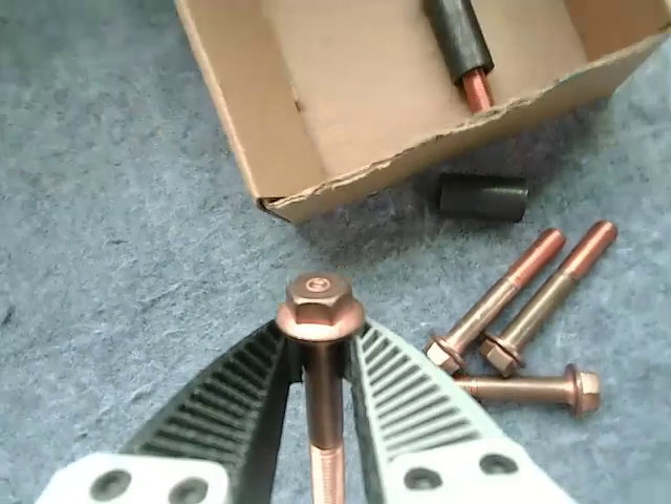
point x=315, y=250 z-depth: 21.5 cm
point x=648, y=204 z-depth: 19.5 cm
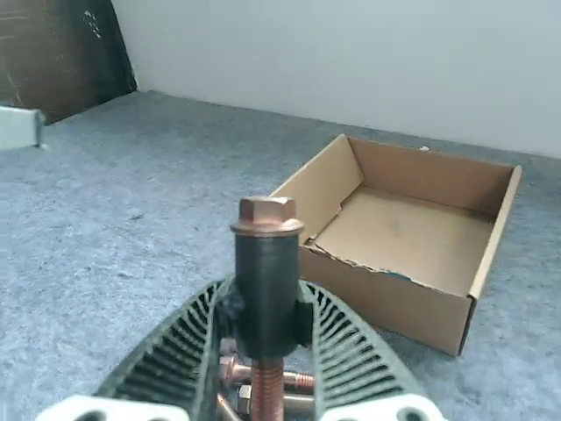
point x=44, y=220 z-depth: 39.7 cm
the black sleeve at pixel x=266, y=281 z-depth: 10.6 cm
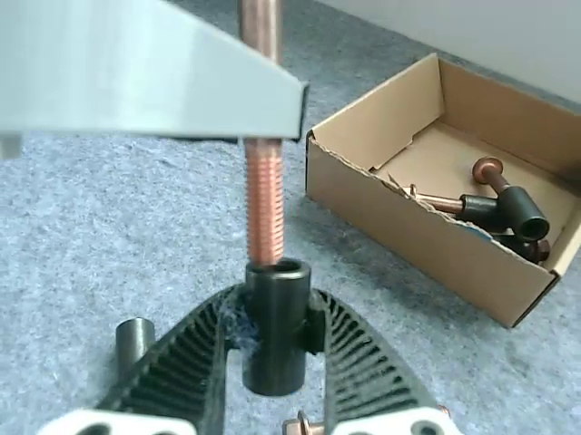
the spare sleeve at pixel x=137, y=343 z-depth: 19.1 cm
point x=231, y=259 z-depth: 24.4 cm
